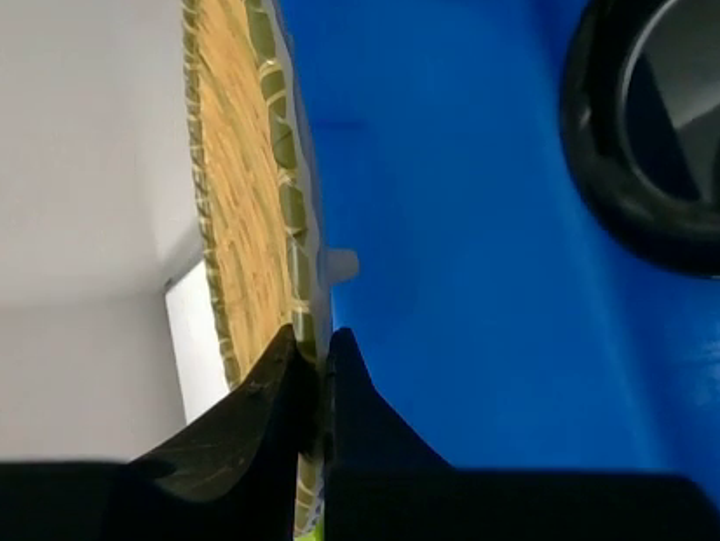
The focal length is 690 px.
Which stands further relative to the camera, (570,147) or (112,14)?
(112,14)

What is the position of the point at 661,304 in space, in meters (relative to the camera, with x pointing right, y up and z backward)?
(0.140, -0.016, -0.320)

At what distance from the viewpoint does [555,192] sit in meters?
0.35

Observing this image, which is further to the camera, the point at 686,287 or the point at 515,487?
the point at 686,287

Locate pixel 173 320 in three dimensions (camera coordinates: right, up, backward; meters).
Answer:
(-0.279, -0.074, -1.019)

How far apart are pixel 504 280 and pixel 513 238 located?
0.02 m

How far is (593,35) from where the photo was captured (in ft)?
1.00

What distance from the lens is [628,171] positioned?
1.009ft

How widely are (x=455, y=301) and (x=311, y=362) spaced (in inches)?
7.73

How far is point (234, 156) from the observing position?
0.21 metres

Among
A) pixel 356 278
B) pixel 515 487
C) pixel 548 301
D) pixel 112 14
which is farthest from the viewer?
pixel 112 14

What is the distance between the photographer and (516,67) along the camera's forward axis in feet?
1.18

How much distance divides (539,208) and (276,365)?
253 mm

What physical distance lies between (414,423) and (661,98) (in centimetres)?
17.5

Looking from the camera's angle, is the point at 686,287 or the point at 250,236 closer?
the point at 250,236

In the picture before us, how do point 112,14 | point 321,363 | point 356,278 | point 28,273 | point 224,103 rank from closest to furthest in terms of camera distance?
point 321,363, point 224,103, point 356,278, point 112,14, point 28,273

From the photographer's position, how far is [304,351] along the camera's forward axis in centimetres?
12.5

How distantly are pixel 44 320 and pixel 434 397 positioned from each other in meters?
0.86

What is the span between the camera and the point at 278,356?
122 millimetres

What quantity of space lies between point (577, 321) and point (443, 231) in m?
0.08

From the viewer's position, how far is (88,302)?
3.332 feet

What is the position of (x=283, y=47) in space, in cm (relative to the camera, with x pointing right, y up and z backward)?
(-1.5, 4.3, -13.0)

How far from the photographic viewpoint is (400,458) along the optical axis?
0.08 metres
